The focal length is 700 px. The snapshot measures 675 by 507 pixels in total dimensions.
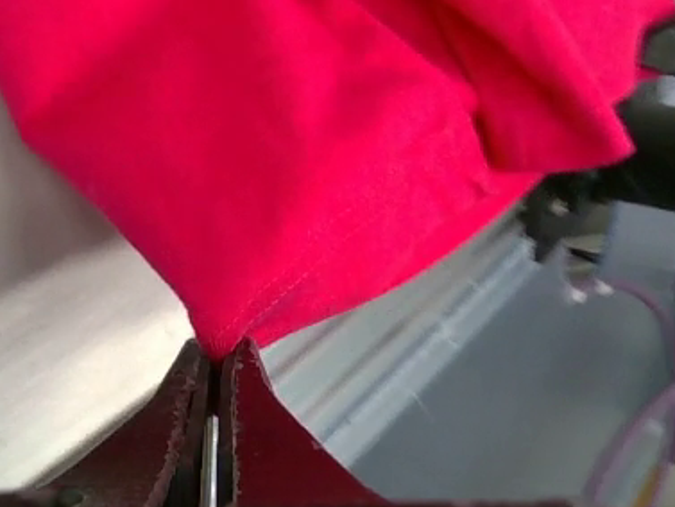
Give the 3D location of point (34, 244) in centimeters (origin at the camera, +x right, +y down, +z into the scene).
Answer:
(-7.7, -0.2, 17.0)

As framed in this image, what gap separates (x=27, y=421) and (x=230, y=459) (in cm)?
12.3

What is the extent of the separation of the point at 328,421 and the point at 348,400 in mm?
14

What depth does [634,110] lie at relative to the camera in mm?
432

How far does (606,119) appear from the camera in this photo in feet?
0.660

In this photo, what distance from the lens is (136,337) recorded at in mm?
205

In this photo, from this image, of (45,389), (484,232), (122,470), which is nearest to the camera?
(122,470)

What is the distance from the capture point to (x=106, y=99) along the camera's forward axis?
0.161 m

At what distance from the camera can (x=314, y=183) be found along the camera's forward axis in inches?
6.14

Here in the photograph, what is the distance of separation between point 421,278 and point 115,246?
174mm

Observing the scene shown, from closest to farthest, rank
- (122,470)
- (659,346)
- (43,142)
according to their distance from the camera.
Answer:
1. (122,470)
2. (43,142)
3. (659,346)

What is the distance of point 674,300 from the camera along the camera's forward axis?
2.519ft

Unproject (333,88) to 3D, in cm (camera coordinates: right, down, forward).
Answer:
(-0.1, -4.1, 17.4)

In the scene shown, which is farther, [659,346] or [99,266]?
[659,346]

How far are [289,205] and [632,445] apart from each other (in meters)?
0.753

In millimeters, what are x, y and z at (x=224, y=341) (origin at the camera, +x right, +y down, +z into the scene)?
(-21, 16, 131)

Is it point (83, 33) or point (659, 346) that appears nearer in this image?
point (83, 33)

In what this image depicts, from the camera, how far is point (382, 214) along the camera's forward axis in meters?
0.175

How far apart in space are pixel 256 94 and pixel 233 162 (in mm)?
21

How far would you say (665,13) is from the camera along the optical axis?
0.262m

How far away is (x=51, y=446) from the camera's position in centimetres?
19.0

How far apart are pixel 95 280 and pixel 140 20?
0.233 ft

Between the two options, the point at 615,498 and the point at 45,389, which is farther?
the point at 615,498
